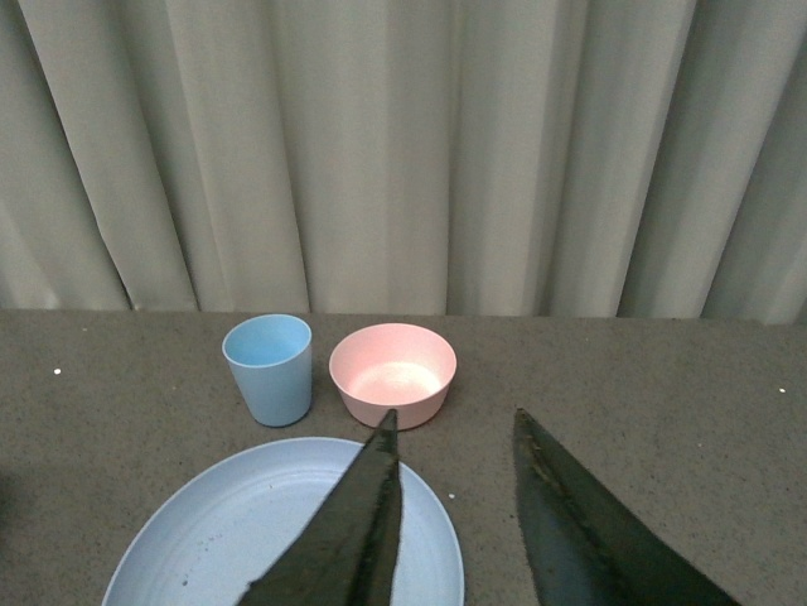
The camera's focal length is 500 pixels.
Input: If a pan meant to centre the cup went the wrong way, which edge of the view would the cup drift toward, left or right?
Output: left
Input: If the camera had to face the cup squarely, which way would it rotate, right or left?
Output: left
